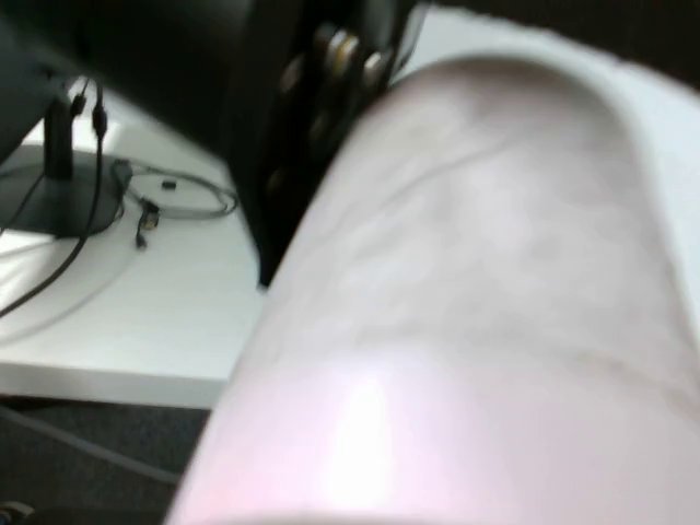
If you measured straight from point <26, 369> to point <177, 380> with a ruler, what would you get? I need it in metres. 0.131 metres.
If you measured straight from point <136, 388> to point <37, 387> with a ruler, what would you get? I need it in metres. 0.087 metres.
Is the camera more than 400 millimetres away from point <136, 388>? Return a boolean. True
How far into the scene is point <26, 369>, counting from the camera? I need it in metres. 0.594 metres.
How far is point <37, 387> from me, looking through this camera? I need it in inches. 23.9 inches.
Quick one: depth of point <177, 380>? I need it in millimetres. 610 millimetres.
